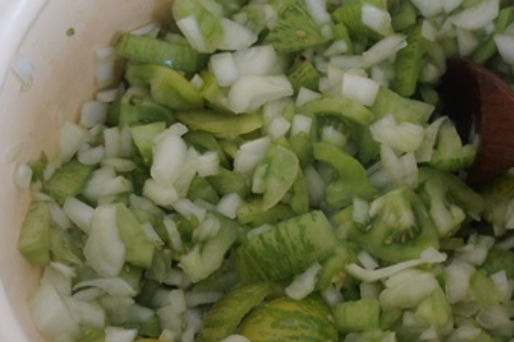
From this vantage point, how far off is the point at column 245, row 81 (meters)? Close to 0.446 m.
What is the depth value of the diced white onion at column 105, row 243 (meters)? 0.423 m or so.
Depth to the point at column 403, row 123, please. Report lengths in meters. Estimated at 0.443 m.
